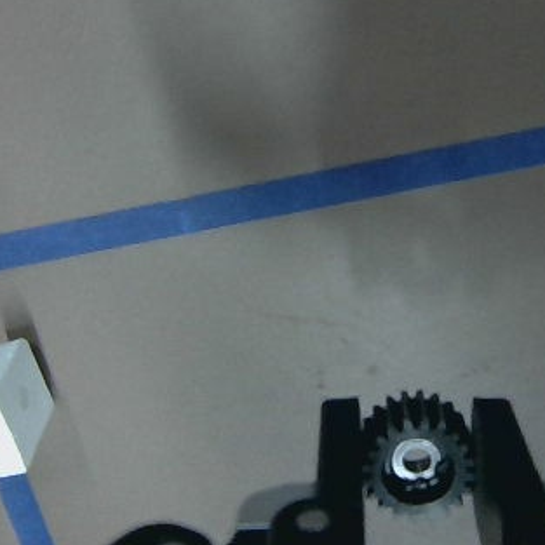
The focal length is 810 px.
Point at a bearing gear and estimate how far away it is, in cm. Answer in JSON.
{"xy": [415, 436], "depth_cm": 14.3}
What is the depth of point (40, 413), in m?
0.202
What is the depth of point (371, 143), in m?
0.186
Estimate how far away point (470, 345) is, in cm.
19.9
